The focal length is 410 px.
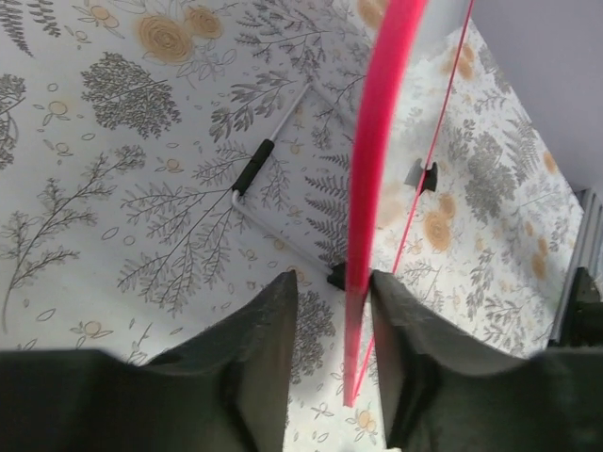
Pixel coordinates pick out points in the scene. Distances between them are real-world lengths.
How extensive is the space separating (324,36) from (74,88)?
0.245 metres

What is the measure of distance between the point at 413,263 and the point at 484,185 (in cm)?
19.6

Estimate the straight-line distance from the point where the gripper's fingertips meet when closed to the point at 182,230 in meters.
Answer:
0.165

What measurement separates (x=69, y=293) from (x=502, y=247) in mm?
471

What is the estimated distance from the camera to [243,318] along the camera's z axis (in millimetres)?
95

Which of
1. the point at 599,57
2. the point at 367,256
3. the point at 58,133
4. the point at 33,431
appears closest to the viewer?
the point at 33,431

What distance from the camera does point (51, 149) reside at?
254 mm

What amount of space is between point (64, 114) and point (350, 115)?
244 millimetres

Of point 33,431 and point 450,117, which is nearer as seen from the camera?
point 33,431

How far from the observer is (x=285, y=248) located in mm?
324

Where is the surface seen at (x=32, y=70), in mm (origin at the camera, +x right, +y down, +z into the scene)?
(-161, -94, 261)

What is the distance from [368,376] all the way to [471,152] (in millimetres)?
335

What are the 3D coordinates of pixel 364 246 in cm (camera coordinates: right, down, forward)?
(1.7, 0.5, 10.6)

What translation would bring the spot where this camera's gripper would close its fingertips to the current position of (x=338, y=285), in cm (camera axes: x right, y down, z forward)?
(1.9, 3.0, 19.0)

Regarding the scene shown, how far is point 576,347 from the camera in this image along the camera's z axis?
526mm

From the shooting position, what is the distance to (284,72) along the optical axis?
37.1 cm

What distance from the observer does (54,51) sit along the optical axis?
0.887 ft

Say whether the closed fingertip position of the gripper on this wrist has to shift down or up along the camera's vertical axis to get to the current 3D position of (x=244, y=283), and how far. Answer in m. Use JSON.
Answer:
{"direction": "down", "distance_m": 0.022}

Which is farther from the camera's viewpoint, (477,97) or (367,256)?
(477,97)

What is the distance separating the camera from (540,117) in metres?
0.710

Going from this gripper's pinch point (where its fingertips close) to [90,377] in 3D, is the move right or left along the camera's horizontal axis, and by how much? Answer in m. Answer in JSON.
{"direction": "left", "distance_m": 0.030}

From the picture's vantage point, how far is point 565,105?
0.675 metres

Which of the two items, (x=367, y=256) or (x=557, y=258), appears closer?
(x=367, y=256)

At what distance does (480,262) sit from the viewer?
46.4 centimetres

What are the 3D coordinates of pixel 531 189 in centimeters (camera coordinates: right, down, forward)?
(35.4, -5.6, 58.8)

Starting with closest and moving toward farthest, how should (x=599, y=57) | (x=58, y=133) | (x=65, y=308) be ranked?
(x=65, y=308)
(x=58, y=133)
(x=599, y=57)

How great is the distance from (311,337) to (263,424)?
0.249 m
